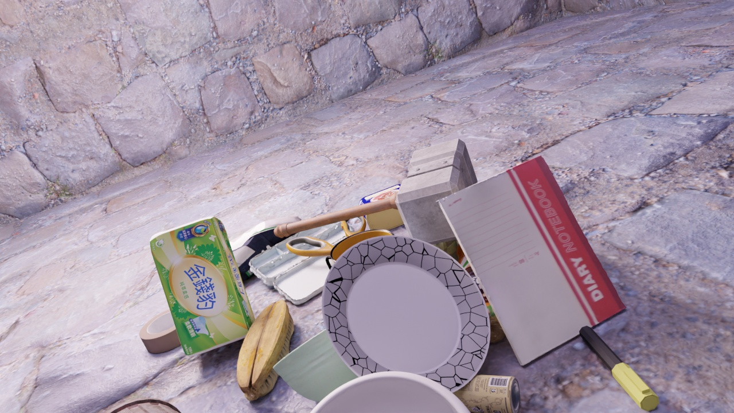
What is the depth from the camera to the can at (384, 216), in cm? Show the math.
Opposite edges: (359, 201), (400, 187)
True span parallel to the image plane ≈ 8.8 cm
Span in pixels = √((400 - 359)² + (201 - 187)²) = 43 px
Focal length ≈ 530 px
Distance from the camera = focal length · true span / span in pixels = 530 · 8.8 / 43 = 108.5 cm
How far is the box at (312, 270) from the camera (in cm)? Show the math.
Opposite edges: (253, 273), (340, 222)
True span parallel to the image plane ≈ 18.7 cm
Span in pixels = √((340 - 253)² + (273 - 222)²) = 101 px
Distance from the camera = focal length · true span / span in pixels = 530 · 18.7 / 101 = 98.1 cm
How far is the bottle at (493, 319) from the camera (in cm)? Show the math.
Opposite edges: (460, 245), (498, 342)
True span parallel to the image plane ≈ 13.5 cm
Span in pixels = √((498 - 460)² + (342 - 245)²) = 104 px
Distance from the camera = focal length · true span / span in pixels = 530 · 13.5 / 104 = 68.8 cm
